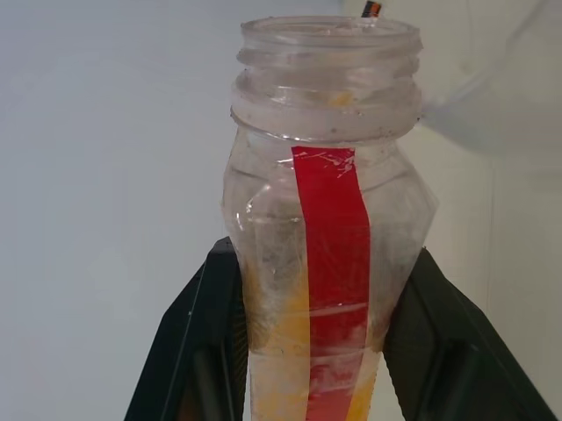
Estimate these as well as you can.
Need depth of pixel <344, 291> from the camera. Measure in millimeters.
About 66 millimeters.
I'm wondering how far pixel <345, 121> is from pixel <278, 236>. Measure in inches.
About 1.0 inches.
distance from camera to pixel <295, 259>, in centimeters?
About 6.4 centimeters.
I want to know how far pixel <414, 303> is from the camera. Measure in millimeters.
About 64 millimeters.
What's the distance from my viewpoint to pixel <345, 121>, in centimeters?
About 6.5 centimeters.
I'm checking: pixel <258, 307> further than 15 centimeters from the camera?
Nope.
